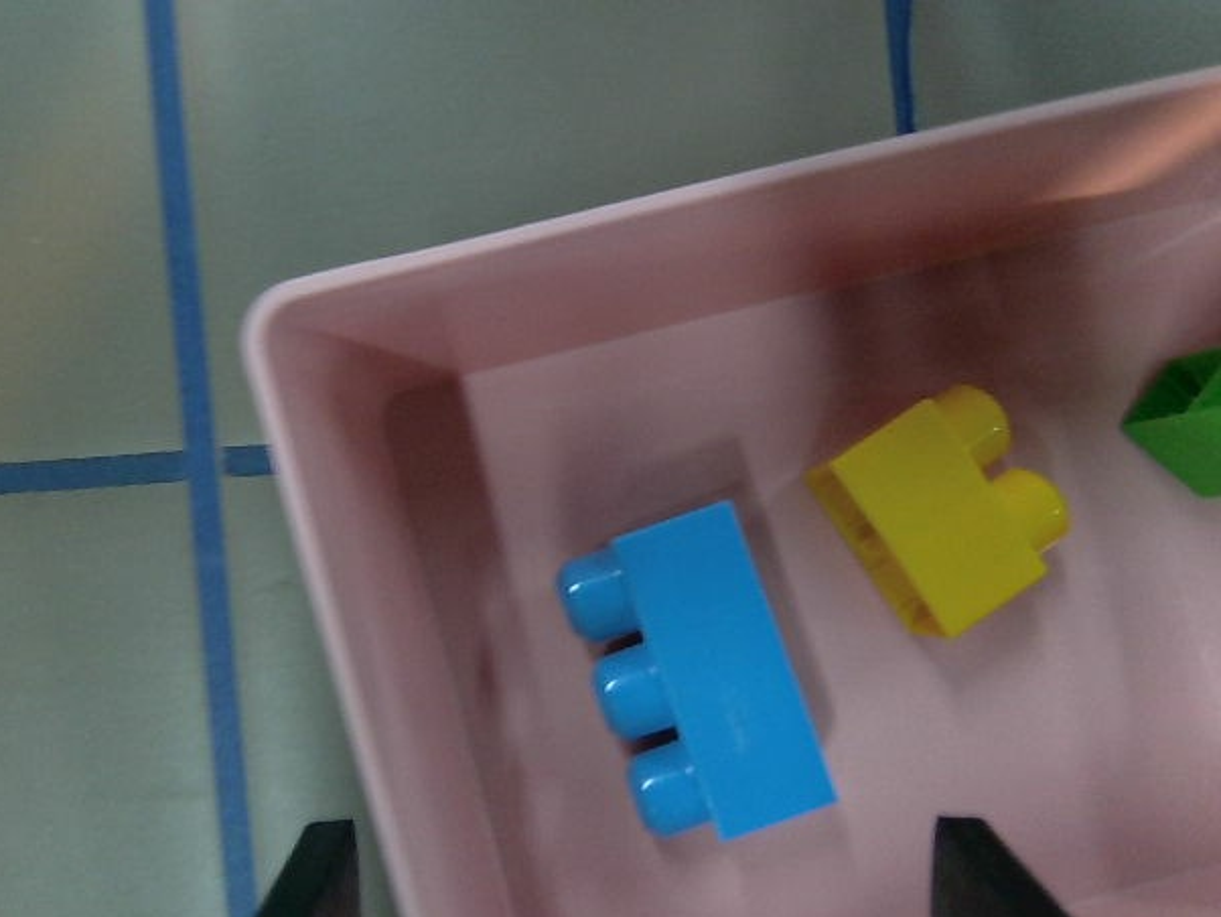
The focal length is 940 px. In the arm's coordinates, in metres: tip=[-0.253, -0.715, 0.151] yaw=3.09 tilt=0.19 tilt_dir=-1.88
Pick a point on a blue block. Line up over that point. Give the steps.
Blue block: pixel (716, 698)
Where the gripper would land: (603, 710)
Error right in the picture ≈ 0.033 m
Error up in the picture ≈ 0.004 m
Picture right, in the arm's axes = (cos(yaw), sin(yaw)) = (cos(3.09), sin(3.09)) = (-0.999, 0.052)
Picture up, in the arm's axes = (-sin(yaw), cos(yaw)) = (-0.052, -0.999)
Move = error right × picture right + error up × picture up = 0.033 × (-0.999, 0.052) + 0.004 × (-0.052, -0.999) = (-0.033, -0.002) m
Goal = tip + move = (-0.253, -0.715) + (-0.033, -0.002) = (-0.286, -0.717) m
Length of the move = √((-0.033)² + (-0.002)²) = 0.033 m
Already lined up (within 0.02 m)? 0.033 ≥ 0.02, so no
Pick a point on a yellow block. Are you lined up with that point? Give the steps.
Yellow block: pixel (940, 514)
Where the gripper would land: (603, 710)
Error right in the picture ≈ 0.101 m
Error up in the picture ≈ 0.057 m
Picture right, in the arm's axes = (cos(yaw), sin(yaw)) = (cos(3.09), sin(3.09)) = (-0.999, 0.052)
Picture up, in the arm's axes = (-sin(yaw), cos(yaw)) = (-0.052, -0.999)
Move = error right × picture right + error up × picture up = 0.101 × (-0.999, 0.052) + 0.057 × (-0.052, -0.999) = (-0.104, -0.052) m
Goal = tip + move = (-0.253, -0.715) + (-0.104, -0.052) = (-0.357, -0.767) m
Length of the move = √((-0.104)² + (-0.052)²) = 0.116 m
Lined up (within 0.02 m)? 0.116 ≥ 0.02, so no
